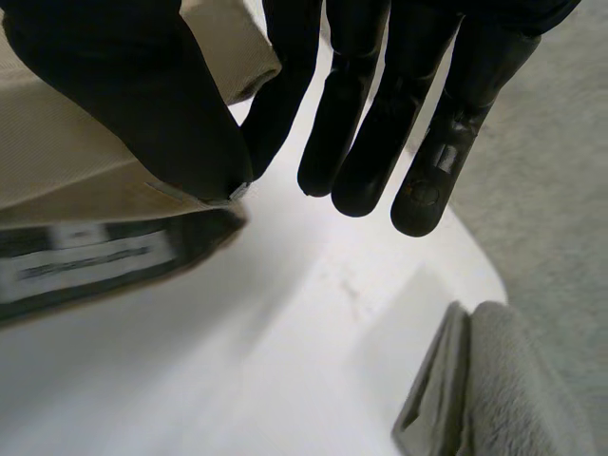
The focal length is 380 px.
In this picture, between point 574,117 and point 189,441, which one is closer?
point 189,441

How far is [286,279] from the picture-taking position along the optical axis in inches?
9.69

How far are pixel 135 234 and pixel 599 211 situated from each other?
61.3 centimetres

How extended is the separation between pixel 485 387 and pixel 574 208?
40.9 cm

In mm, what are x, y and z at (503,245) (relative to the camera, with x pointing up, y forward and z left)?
(-33, 602, -329)

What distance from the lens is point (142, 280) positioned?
177 mm

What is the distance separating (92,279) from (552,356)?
0.74 metres

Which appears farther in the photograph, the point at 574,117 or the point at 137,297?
the point at 574,117

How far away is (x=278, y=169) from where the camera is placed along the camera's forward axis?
0.30 meters

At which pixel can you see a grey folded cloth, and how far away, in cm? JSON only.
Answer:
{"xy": [503, 380], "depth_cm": 26.5}

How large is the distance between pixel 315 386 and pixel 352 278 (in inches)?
4.04

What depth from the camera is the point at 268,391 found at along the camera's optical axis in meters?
0.19

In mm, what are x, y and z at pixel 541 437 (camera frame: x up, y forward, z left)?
(-133, 232, -150)

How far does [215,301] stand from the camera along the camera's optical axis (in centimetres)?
19.9

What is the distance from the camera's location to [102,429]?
0.14 metres

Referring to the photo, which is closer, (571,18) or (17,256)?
(17,256)

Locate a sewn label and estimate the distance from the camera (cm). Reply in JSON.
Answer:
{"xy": [85, 261], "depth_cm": 16.3}

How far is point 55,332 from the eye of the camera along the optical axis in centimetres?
14.2

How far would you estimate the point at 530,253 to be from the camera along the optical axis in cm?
58.9
